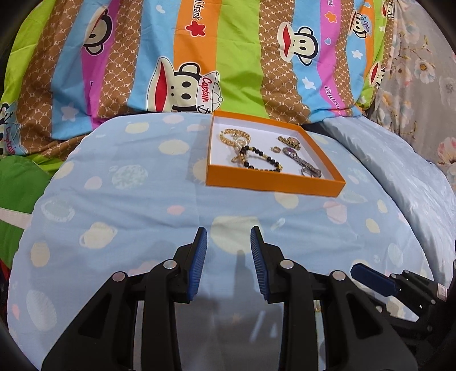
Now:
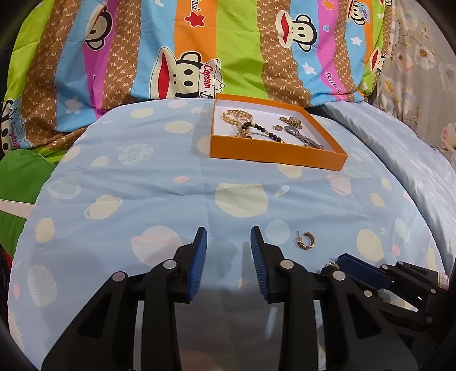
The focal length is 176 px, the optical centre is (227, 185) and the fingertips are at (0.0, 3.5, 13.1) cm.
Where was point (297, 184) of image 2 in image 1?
[293, 215]
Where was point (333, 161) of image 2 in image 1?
[330, 188]
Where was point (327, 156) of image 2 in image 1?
[325, 184]
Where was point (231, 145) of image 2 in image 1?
[228, 175]
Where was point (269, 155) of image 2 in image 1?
[266, 184]
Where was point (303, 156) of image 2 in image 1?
[300, 185]
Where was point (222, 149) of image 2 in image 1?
[218, 178]
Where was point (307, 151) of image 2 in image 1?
[305, 180]
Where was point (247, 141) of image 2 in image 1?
[245, 171]
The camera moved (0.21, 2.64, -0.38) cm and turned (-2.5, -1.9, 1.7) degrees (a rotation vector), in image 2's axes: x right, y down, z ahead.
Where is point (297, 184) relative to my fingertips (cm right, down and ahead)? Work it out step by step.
Match in image 1: (293, 215)
Lens distortion: too large to triangulate
Depth by eye ≈ 20.2 cm
Right of the camera ≈ 8.4 cm
Down from the camera ≈ -0.1 cm
Offset = (right, down, depth) - fingertips = (8.4, -0.1, 20.2) - (0.0, 3.5, 13.1) = (8.4, -3.6, 7.1) cm
If I closed now, would that point be between the fingertips? no
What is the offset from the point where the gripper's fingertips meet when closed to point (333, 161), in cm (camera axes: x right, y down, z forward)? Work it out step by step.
Match in image 1: (330, 188)
Lens distortion: too large to triangulate
Depth by eye ≈ 22.7 cm
Right of the camera ≈ 15.7 cm
Down from the camera ≈ -3.5 cm
Offset = (right, down, depth) - fingertips = (15.7, -3.5, 22.7) - (0.0, 3.5, 13.1) = (15.7, -7.0, 9.6) cm
If I closed now, would that point be between the fingertips? no
